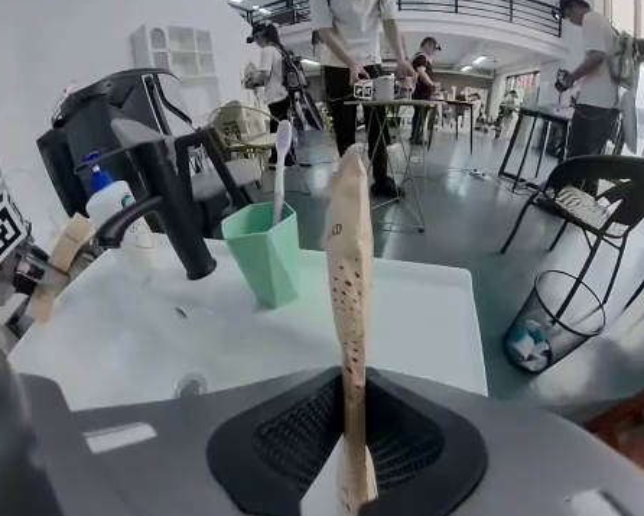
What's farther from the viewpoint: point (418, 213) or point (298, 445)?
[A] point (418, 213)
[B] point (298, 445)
A
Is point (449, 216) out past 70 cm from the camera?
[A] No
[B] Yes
B
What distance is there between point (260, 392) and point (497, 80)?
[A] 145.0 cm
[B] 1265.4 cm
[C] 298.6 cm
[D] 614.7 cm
D
